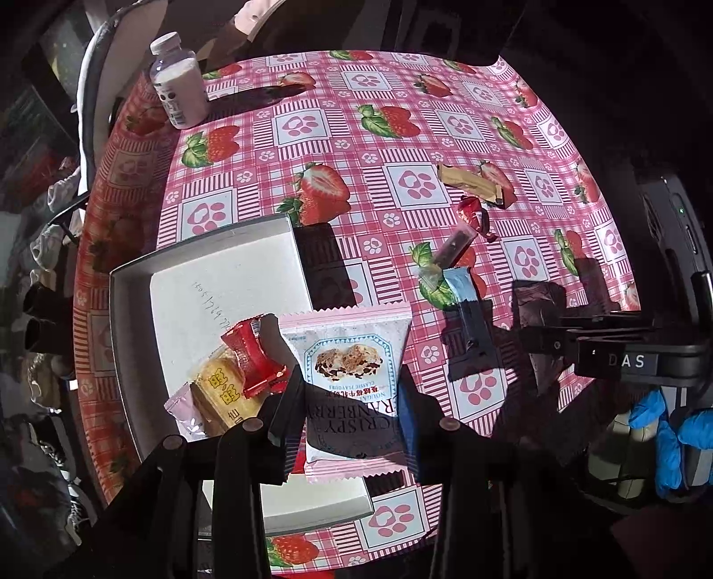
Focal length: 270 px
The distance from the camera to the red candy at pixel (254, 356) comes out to 216 mm.
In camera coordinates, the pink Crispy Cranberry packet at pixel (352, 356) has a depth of 108 mm.
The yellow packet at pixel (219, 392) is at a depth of 218 mm.
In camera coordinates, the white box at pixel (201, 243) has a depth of 236 mm.
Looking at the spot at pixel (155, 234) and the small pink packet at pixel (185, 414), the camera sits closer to the small pink packet at pixel (185, 414).
